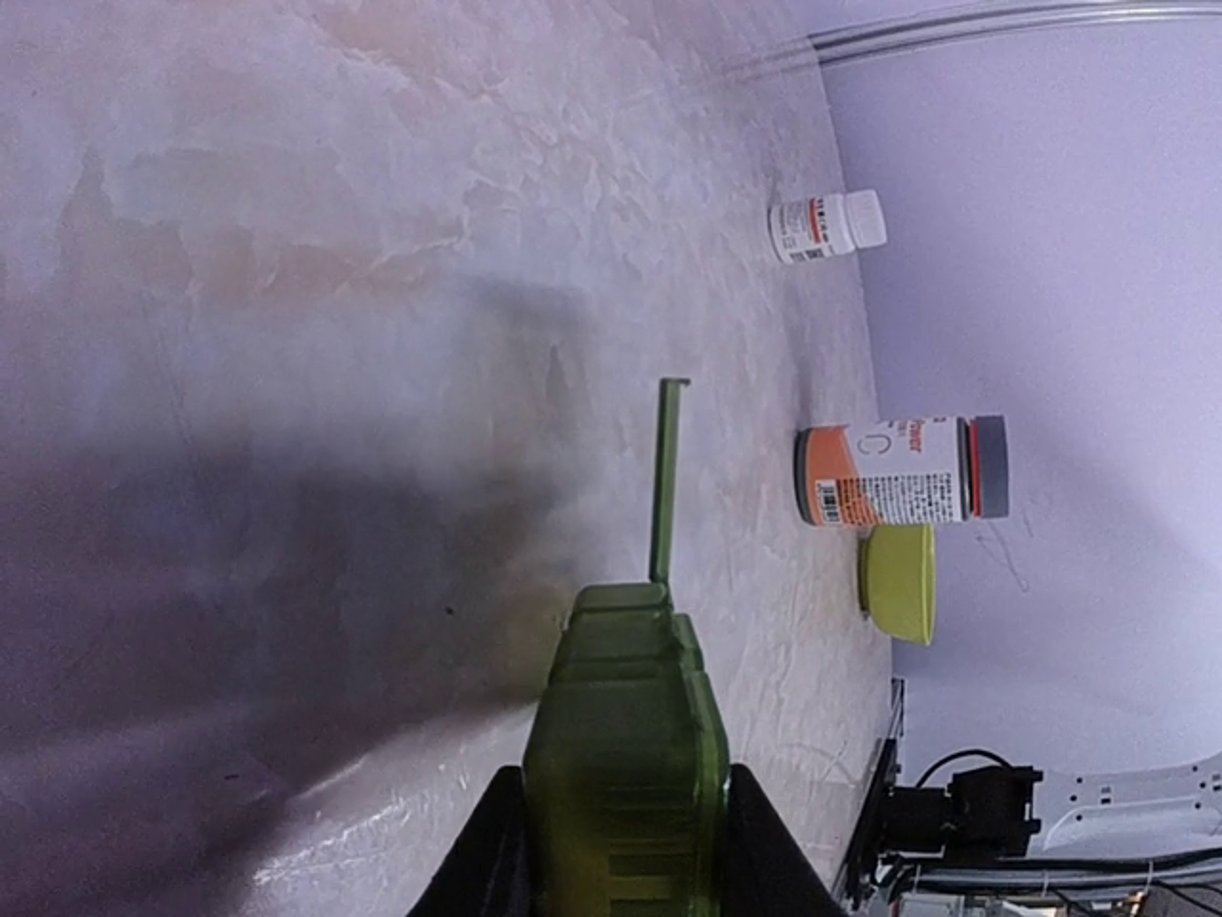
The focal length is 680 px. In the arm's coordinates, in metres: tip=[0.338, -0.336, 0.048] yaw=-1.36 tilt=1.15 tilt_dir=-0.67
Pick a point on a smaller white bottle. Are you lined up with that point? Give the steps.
Smaller white bottle: at (837, 224)
Going straight down, the gripper lands at: (430, 754)
Error right in the picture ~ 0.228 m
Error up in the picture ~ 0.203 m
Picture right, in the arm's axes = (cos(yaw), sin(yaw)) = (cos(-1.36), sin(-1.36)) = (0.209, -0.978)
Picture up, in the arm's axes = (-sin(yaw), cos(yaw)) = (0.978, 0.209)
Move = error right * picture right + error up * picture up = 0.228 * (0.209, -0.978) + 0.203 * (0.978, 0.209) = (0.246, -0.181) m
Target = tip + move = (0.338, -0.336) + (0.246, -0.181) = (0.584, -0.517) m
Length of the move = sqrt(0.246**2 + (-0.181)**2) = 0.305 m
Lined up (within 0.02 m)? 0.305 >= 0.02, so no
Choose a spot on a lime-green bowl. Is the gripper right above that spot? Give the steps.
Lime-green bowl: at (898, 553)
Going straight down, the gripper lands at: (430, 754)
Error right in the picture ~ 0.413 m
Error up in the picture ~ 0.037 m
Picture right, in the arm's axes = (cos(yaw), sin(yaw)) = (cos(-1.36), sin(-1.36)) = (0.209, -0.978)
Picture up, in the arm's axes = (-sin(yaw), cos(yaw)) = (0.978, 0.209)
Move = error right * picture right + error up * picture up = 0.413 * (0.209, -0.978) + 0.037 * (0.978, 0.209) = (0.123, -0.396) m
Target = tip + move = (0.338, -0.336) + (0.123, -0.396) = (0.461, -0.732) m
Length of the move = sqrt(0.123**2 + (-0.396)**2) = 0.415 m
Lined up (within 0.02 m)? 0.415 >= 0.02, so no
